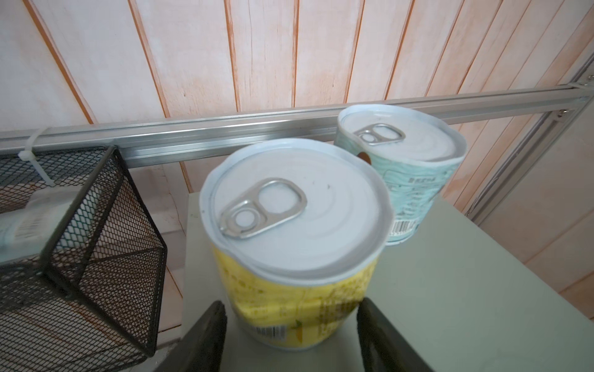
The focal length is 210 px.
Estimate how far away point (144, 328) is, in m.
0.170
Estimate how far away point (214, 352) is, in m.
0.081
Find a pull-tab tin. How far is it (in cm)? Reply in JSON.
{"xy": [246, 219], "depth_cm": 7.5}
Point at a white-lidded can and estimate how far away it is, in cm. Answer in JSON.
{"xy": [407, 142], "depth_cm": 12.2}
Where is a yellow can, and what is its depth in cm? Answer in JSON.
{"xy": [295, 210], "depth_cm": 7.8}
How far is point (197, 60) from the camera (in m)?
0.203
